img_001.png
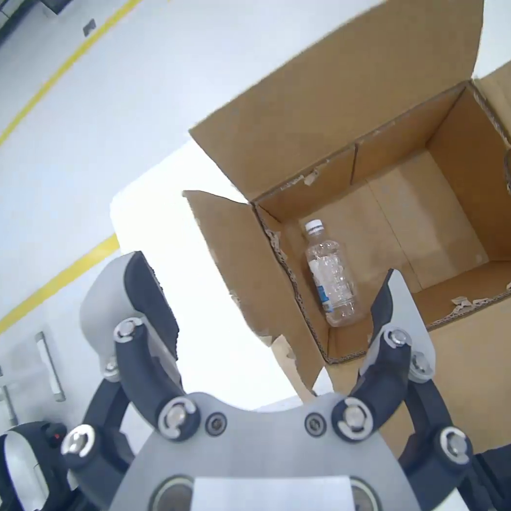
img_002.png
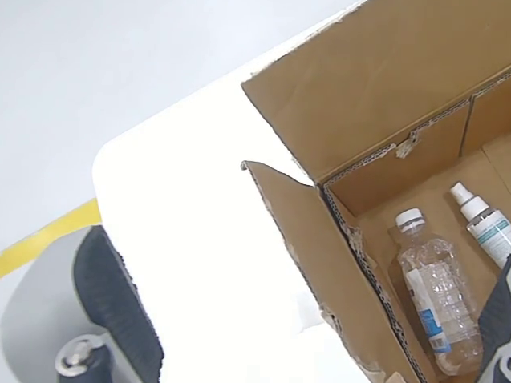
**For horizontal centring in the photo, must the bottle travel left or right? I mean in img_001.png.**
left

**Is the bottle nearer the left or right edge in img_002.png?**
right

